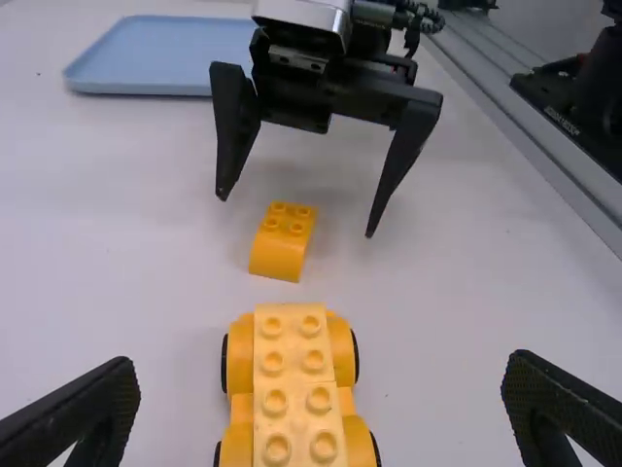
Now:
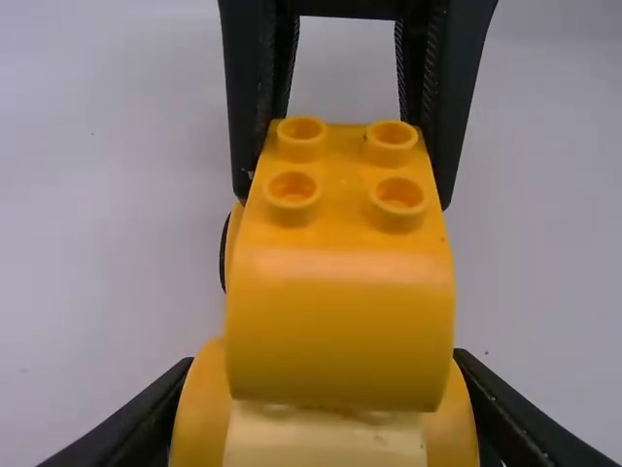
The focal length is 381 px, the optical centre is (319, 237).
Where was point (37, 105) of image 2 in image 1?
[58, 227]
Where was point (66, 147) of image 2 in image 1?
[90, 264]
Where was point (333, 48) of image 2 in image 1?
[284, 169]
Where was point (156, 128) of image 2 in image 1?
[158, 245]
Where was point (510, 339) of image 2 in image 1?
[404, 388]
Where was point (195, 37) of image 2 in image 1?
[176, 160]
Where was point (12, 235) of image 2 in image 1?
[64, 340]
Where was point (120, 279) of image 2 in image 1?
[152, 368]
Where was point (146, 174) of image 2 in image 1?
[156, 285]
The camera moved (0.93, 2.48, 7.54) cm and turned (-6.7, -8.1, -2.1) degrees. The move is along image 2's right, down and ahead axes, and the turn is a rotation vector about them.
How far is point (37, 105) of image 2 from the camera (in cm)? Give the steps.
In image 1: (58, 227)
Lens distortion: small
Corrected for the turn = (58, 227) rotated by (6.7, 8.1, 2.1) degrees = (130, 177)
Shift in x = 130 - 37 = 93 px
Pixels from centre = 130 - 319 = -189 px
Depth = (focal length × move right - pixels from centre × move ahead) / shift = (381 × 0.93 - (-189) × 7.54) / 93 = (354.33 - (-1425.06)) / 93 = 1779.39 / 93 = 19.1 cm
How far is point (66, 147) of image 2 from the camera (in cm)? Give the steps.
In image 1: (90, 264)
Lens distortion: small
Corrected for the turn = (90, 264) rotated by (6.7, 8.1, 2.1) degrees = (158, 212)
Shift in x = 158 - 66 = 92 px
Pixels from centre = 158 - 319 = -161 px
Depth = (focal length × move right - pixels from centre × move ahead) / shift = (381 × 0.93 - (-161) × 7.54) / 92 = (354.33 - (-1213.94)) / 92 = 1568.27 / 92 = 17.0 cm
